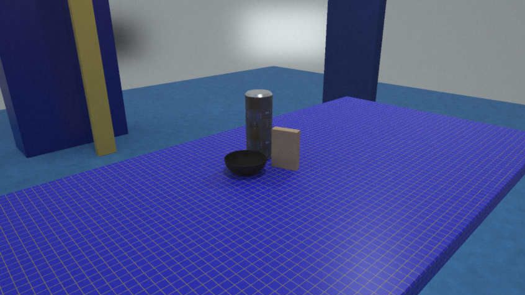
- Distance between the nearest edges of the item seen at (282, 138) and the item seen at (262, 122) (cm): 2.0 cm
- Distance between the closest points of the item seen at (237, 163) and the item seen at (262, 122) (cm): 0.7 cm
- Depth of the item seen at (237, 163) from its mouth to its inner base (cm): 2.5 cm
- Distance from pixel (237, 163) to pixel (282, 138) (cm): 10.1 cm
